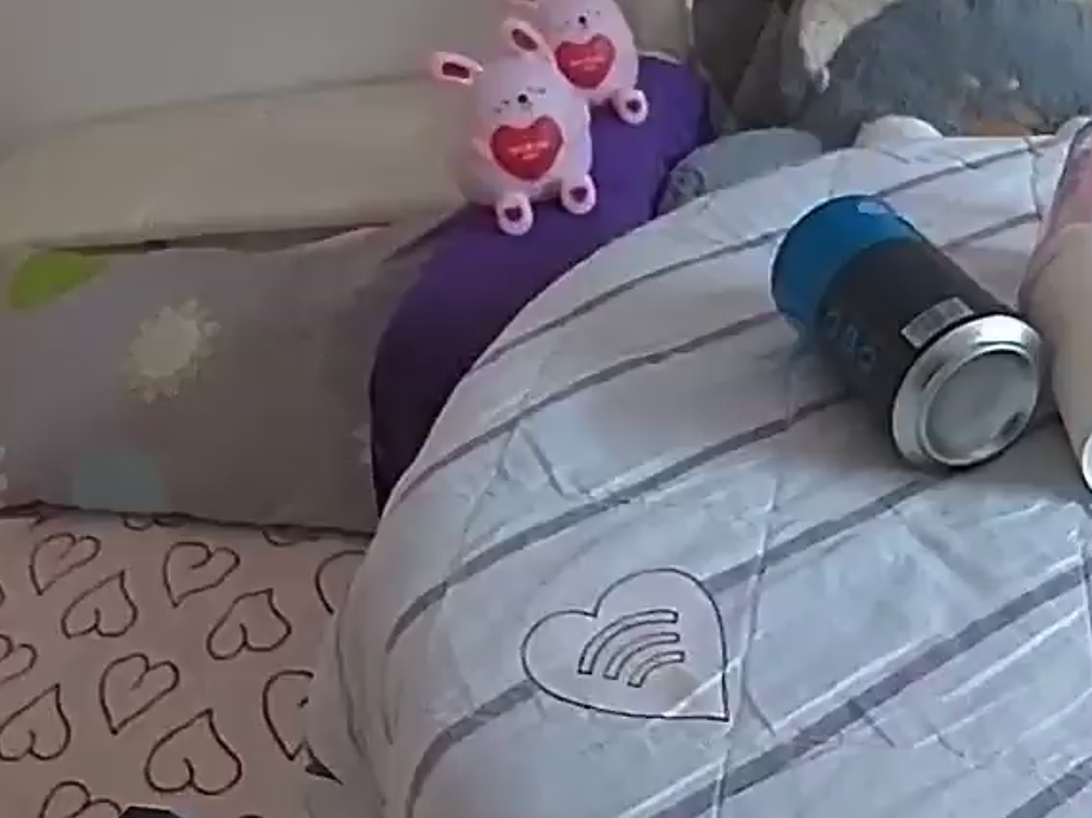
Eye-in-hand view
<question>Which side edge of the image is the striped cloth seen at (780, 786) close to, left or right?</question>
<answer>right</answer>
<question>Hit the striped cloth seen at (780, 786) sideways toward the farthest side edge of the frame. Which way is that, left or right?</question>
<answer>left</answer>
